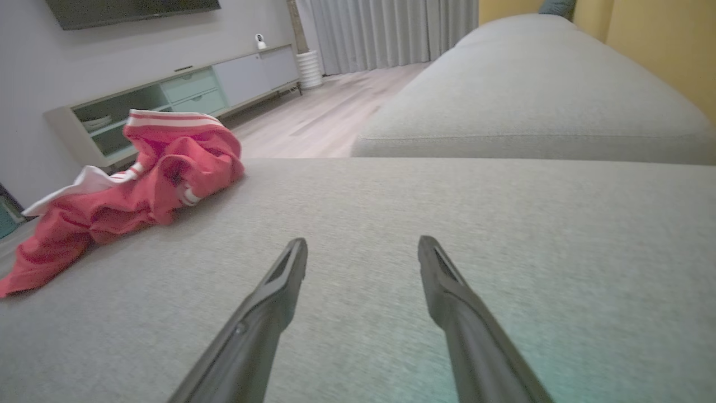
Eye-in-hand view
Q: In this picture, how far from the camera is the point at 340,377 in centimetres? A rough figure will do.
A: 12
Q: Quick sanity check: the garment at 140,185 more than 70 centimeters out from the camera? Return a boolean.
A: false
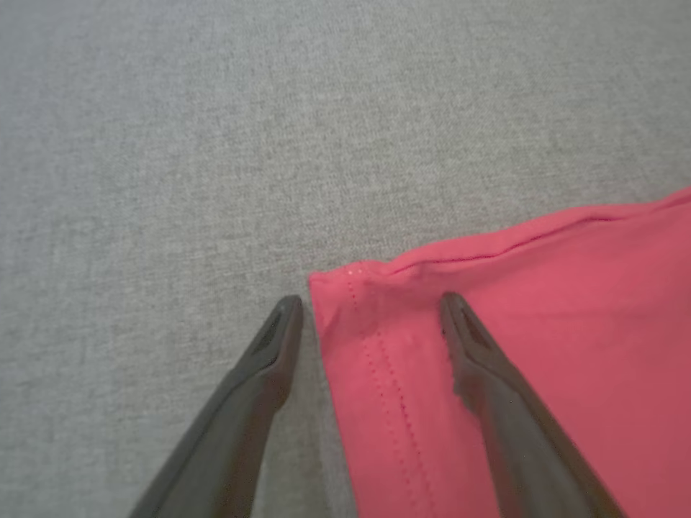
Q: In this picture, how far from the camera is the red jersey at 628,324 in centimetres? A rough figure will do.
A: 9
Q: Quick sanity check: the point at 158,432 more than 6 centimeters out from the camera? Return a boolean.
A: true
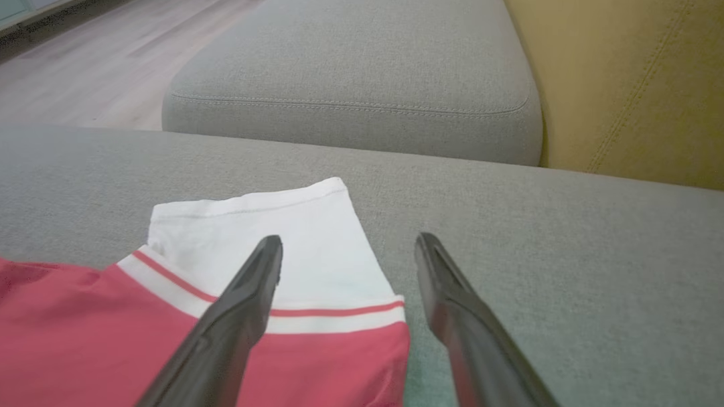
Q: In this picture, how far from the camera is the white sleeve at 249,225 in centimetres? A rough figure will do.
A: 21
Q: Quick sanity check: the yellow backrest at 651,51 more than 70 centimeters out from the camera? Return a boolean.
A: false
